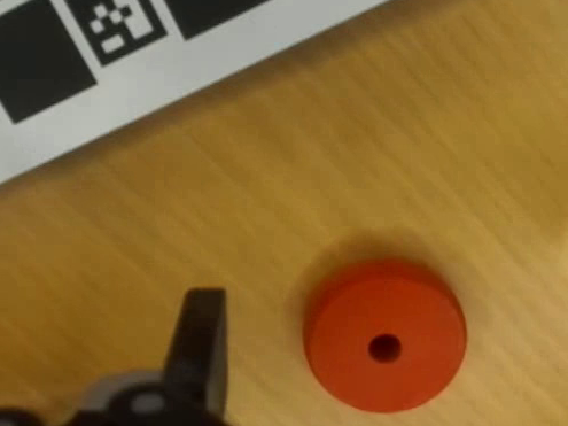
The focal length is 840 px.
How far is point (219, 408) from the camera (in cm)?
13.6
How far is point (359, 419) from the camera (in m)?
0.208
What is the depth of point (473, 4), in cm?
17.4
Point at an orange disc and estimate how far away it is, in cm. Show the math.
Pixel: (381, 323)
Edges: (304, 335), (465, 335)
Apparent span = 465 - 304 = 161 px
Physical span: about 3.6 cm
Distance from the camera = focal length * physical span / apparent span = 840 * 3.6 / 161 = 18.8 cm
